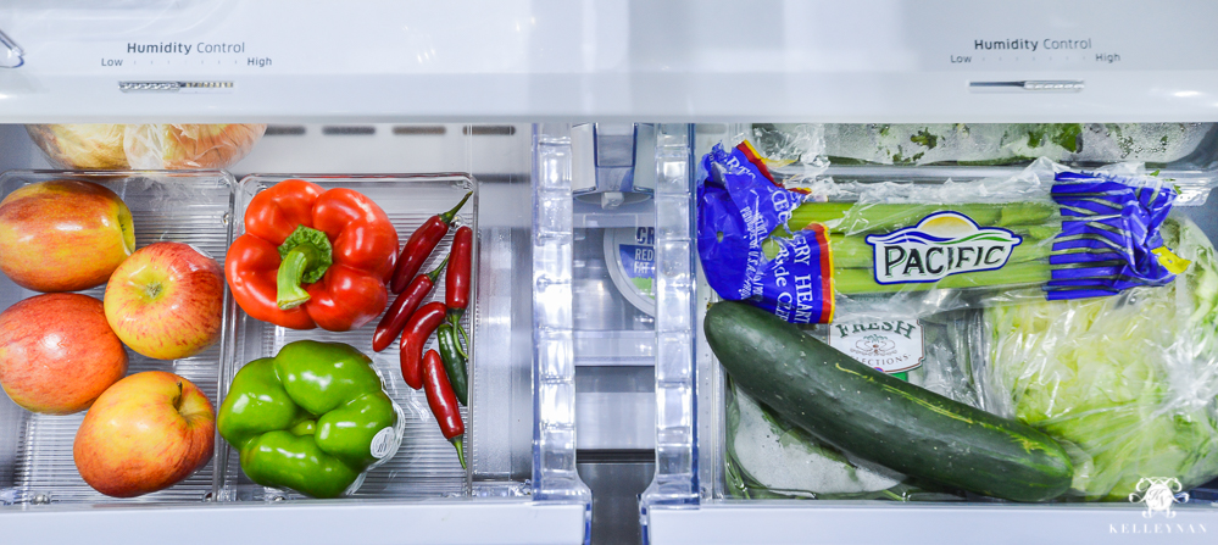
The estimate for the length of the celery bundle in plastic bag at column 928, row 238 is 24.4 cm.
The true length of the cucumber at column 883, row 411, not its pixel size, is 20.4 cm.
The physical width of the green bell pepper at column 310, row 418 comes out to 8.8 cm.
A gripper closing on the cucumber at column 883, row 411 needs an opening of about 4.4 cm.
Width-wise, the red bell pepper at column 312, row 257 comes in at 8.5 cm.
Side to side, the width of the red apple at column 145, row 435 is about 8.1 cm.
The camera is separated from the green bell pepper at column 310, row 418 by 44.4 cm.
